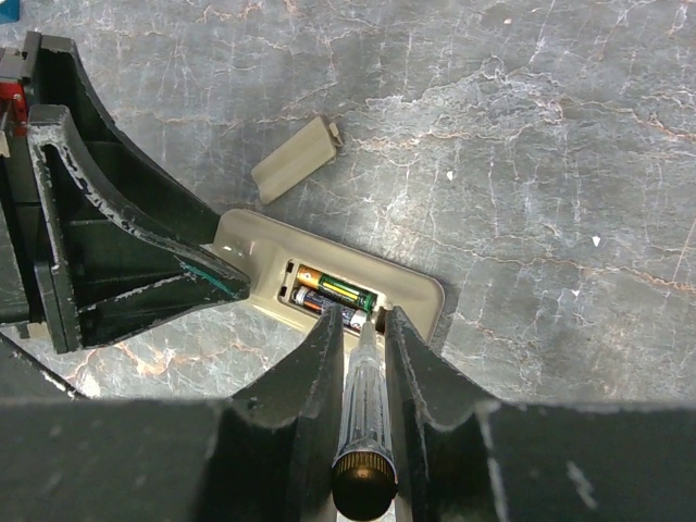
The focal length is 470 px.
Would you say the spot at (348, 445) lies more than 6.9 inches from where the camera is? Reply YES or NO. NO
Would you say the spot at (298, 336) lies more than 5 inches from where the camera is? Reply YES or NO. YES
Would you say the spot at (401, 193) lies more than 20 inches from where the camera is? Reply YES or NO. NO
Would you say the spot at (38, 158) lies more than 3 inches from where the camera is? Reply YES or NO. YES
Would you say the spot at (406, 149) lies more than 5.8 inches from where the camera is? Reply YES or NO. YES
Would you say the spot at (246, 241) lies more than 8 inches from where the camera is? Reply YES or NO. YES
